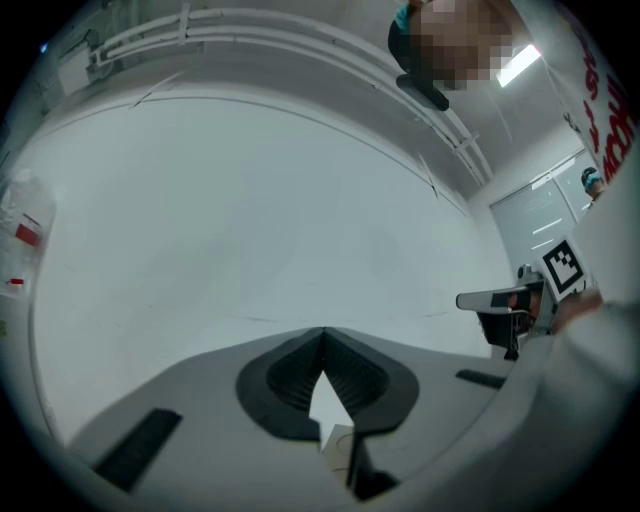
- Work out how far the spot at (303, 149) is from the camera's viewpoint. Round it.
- around 54 centimeters
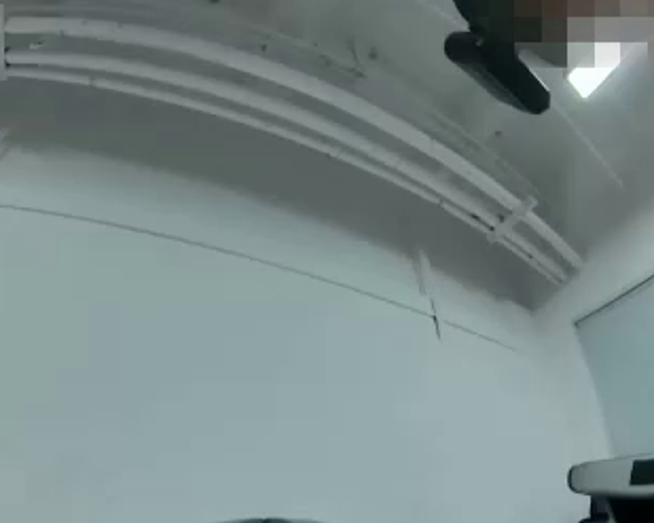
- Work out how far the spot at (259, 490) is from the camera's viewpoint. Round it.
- around 69 centimeters
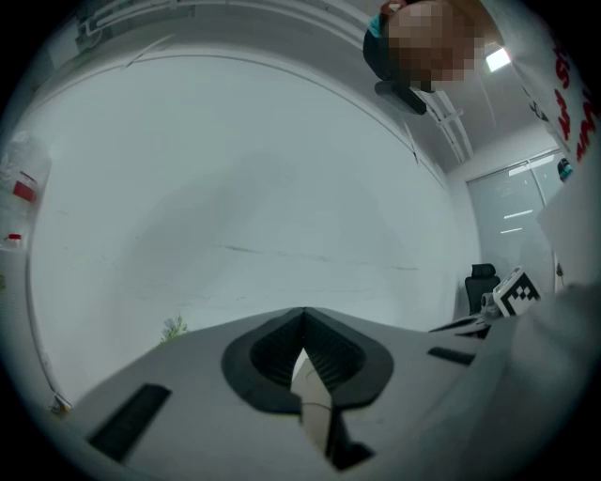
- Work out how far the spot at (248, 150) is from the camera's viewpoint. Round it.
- around 37 centimeters
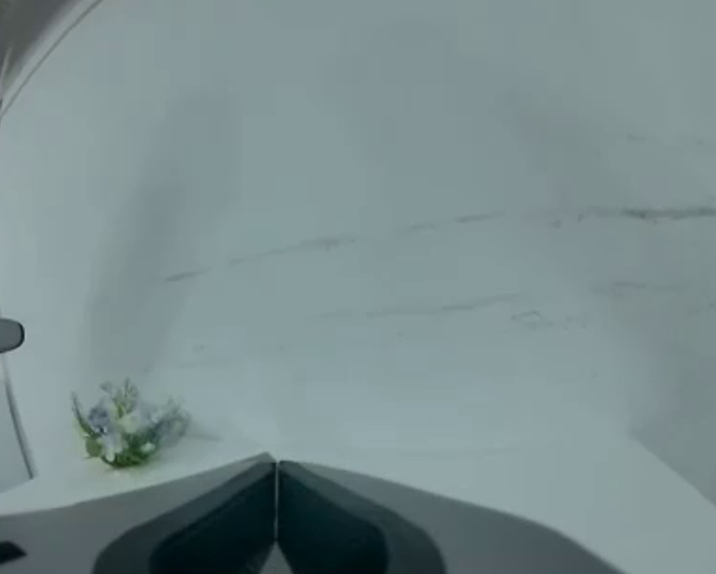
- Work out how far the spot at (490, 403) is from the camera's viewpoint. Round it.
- around 34 centimeters
